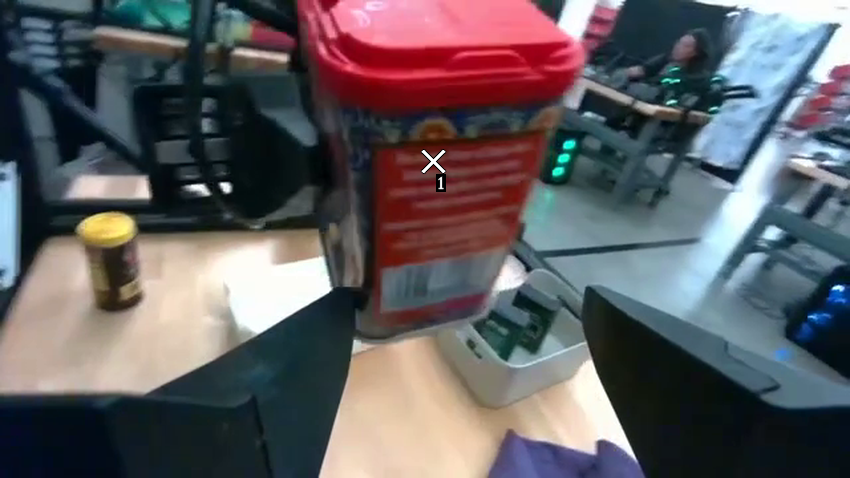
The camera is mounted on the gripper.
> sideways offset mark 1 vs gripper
8 mm to the left
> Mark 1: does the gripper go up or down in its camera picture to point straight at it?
up
